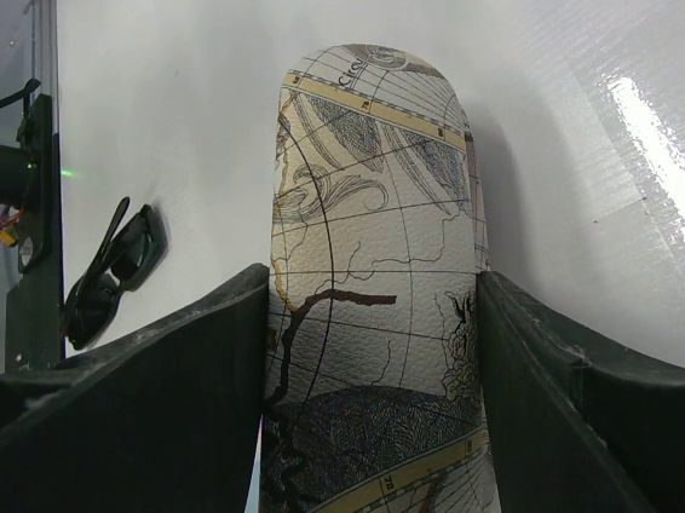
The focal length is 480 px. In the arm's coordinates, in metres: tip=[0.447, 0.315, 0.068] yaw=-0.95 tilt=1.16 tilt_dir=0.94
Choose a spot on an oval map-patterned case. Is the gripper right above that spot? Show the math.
Oval map-patterned case: at (375, 427)
Spot straight below the gripper: (376, 278)
Offset right in the picture ≈ 0.019 m
Offset up in the picture ≈ -0.037 m
Picture right, in the arm's axes = (cos(yaw), sin(yaw)) = (cos(-0.95), sin(-0.95)) = (0.582, -0.813)
Picture up, in the arm's axes = (-sin(yaw), cos(yaw)) = (0.813, 0.582)
Move = offset right × picture right + offset up × picture up = 0.019 × (0.582, -0.813) + (-0.037) × (0.813, 0.582) = (-0.019, -0.037) m
Target = tip + move = (0.447, 0.315) + (-0.019, -0.037) = (0.428, 0.278) m
Distance to move = √((-0.019)² + (-0.037)²) = 0.042 m
Lined up (within 0.02 m)? 0.042 ≥ 0.02, so no
